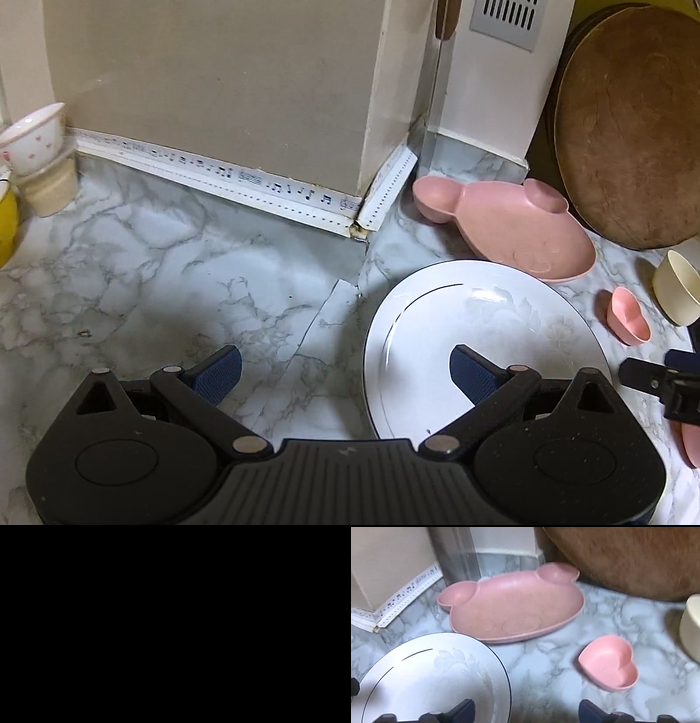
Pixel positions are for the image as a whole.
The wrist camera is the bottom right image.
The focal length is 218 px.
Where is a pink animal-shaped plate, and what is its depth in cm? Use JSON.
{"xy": [514, 608], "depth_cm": 33.2}
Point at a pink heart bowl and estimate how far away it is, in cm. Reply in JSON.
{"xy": [608, 663], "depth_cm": 24.7}
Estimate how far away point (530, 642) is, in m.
0.29
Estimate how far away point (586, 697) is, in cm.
22.5
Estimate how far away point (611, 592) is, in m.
0.35
